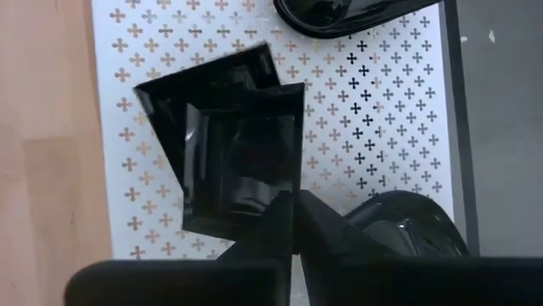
Query: In the actual world, the rounded dark plate at (407,225) is how far from point (537,230)? (in inches) Answer in a sentence.
Result: The distance separating the rounded dark plate at (407,225) and point (537,230) is roughly 72.7 inches.
Query: What distance is the rounded dark plate at (407,225) from the camera at? (in inches) Answer in a sentence.
Result: The z-distance from the camera to the rounded dark plate at (407,225) is 5.9 inches.
Query: Between point (30,222) and point (483,135), which is nearer the lens? Answer in a sentence.
Result: The nearer to the camera, of point (483,135) and point (30,222), is point (30,222).
Query: How far is point (430,90) from where the picture was taken? (in inches) Tell me briefly.
Result: The distance from the camera to point (430,90) is 7.3 inches.
Query: Determine whether point (537,230) is positioned farther from the camera than point (355,164). (Y/N)
Result: Y.
Query: What depth does the camera see point (30,232) at? (in inches) Tell me briefly.
Result: The picture puts point (30,232) at a depth of 10.2 inches.
